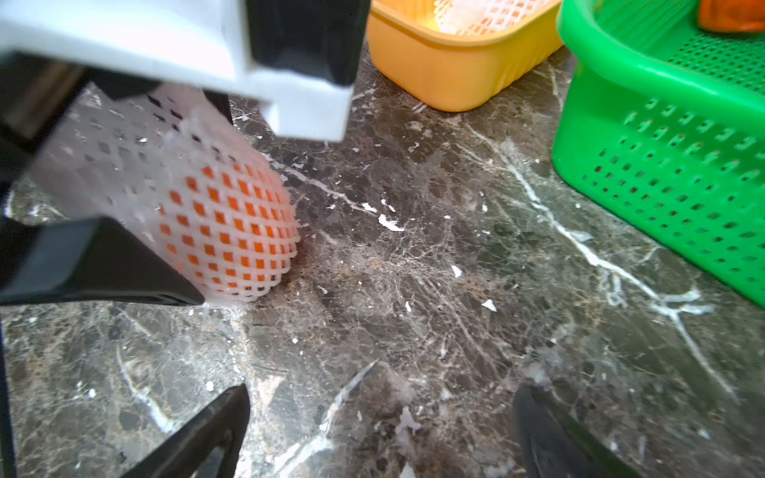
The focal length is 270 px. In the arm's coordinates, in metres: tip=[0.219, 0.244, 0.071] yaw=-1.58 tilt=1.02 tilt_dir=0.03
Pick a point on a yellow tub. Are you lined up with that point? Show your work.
Yellow tub: at (452, 70)
Spot straight below the gripper: (386, 407)
Error right in the image ≈ 0.055 m
Error up in the image ≈ 0.212 m
Image right, in the arm's axes = (cos(yaw), sin(yaw)) = (cos(-1.58), sin(-1.58)) = (-0.009, -1.000)
Image up, in the arm's axes = (-sin(yaw), cos(yaw)) = (1.000, -0.009)
Move = error right · image right + error up · image up = 0.055 · (-0.009, -1.000) + 0.212 · (1.000, -0.009) = (0.212, -0.057) m
New position = tip + move = (0.219, 0.244) + (0.212, -0.057) = (0.431, 0.187) m
Length of the move = √(0.212² + (-0.057)²) = 0.220 m
Lined up (within 0.02 m)? 0.220 ≥ 0.02, so no
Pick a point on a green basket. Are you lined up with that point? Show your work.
Green basket: at (660, 146)
Spot straight below the gripper: (386, 407)
Error right in the image ≈ 0.141 m
Error up in the image ≈ 0.104 m
Image right, in the arm's axes = (cos(yaw), sin(yaw)) = (cos(-1.58), sin(-1.58)) = (-0.009, -1.000)
Image up, in the arm's axes = (-sin(yaw), cos(yaw)) = (1.000, -0.009)
Move = error right · image right + error up · image up = 0.141 · (-0.009, -1.000) + 0.104 · (1.000, -0.009) = (0.103, -0.142) m
New position = tip + move = (0.219, 0.244) + (0.103, -0.142) = (0.322, 0.102) m
Length of the move = √(0.103² + (-0.142)²) = 0.175 m
Lined up (within 0.02 m)? 0.175 ≥ 0.02, so no
